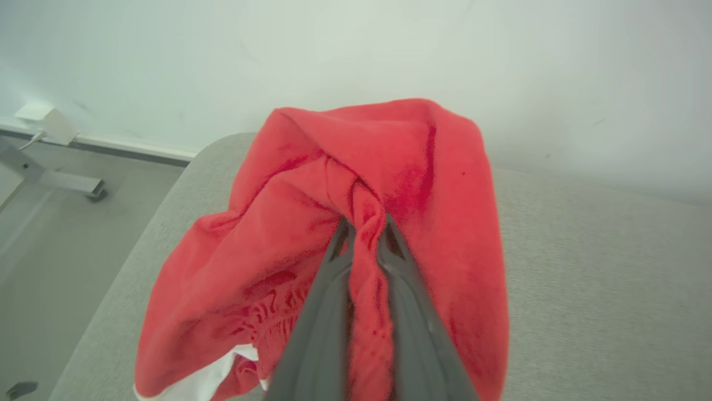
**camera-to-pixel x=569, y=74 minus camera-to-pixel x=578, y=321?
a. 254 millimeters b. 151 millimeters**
b

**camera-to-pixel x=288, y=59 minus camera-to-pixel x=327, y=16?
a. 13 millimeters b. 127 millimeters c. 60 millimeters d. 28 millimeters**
c

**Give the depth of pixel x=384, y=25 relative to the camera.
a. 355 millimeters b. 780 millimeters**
a

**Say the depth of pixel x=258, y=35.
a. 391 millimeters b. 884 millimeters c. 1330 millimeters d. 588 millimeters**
a

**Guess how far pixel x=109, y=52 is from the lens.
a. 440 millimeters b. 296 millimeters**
a

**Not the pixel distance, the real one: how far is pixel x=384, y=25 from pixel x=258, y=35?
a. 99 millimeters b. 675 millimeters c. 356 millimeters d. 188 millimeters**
d

